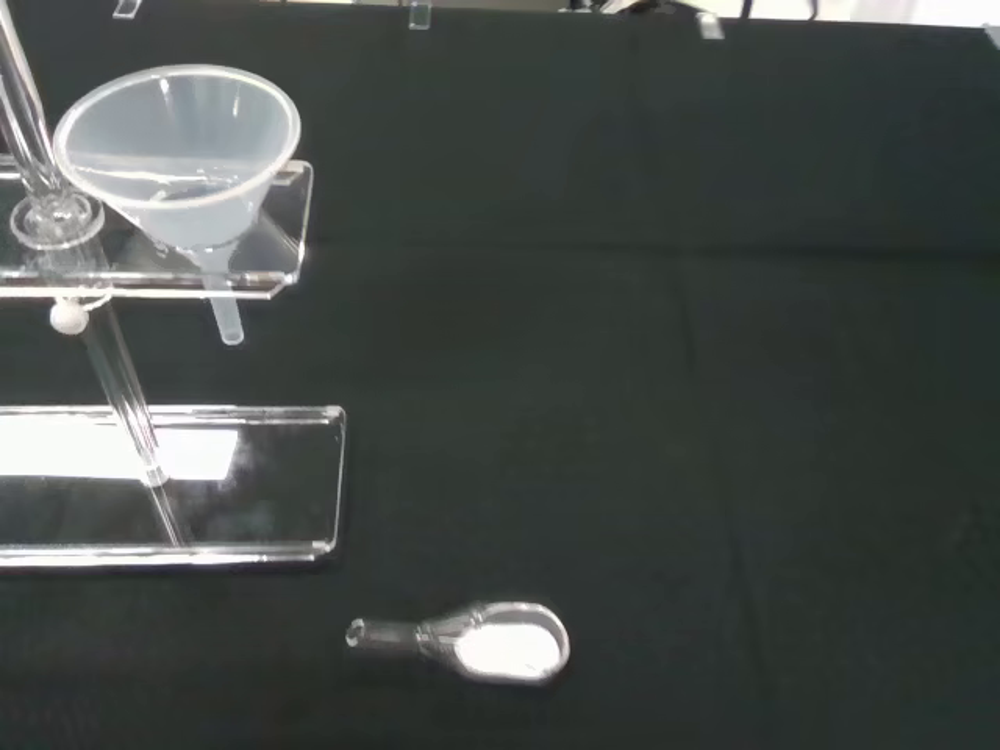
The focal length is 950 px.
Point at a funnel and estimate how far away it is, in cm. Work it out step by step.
Position in the image: (182, 147)
Opposite edges: (108, 83), (260, 203)
Size in the image = √((260 - 108)² + (203 - 83)²) = 194 px
Actual size ≈ 7.8 cm
Distance from the camera = focal length · actual size / size in the image = 950 · 7.8 / 194 = 38.2 cm
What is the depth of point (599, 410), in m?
0.577
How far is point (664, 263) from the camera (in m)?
0.670
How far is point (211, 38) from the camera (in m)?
0.831
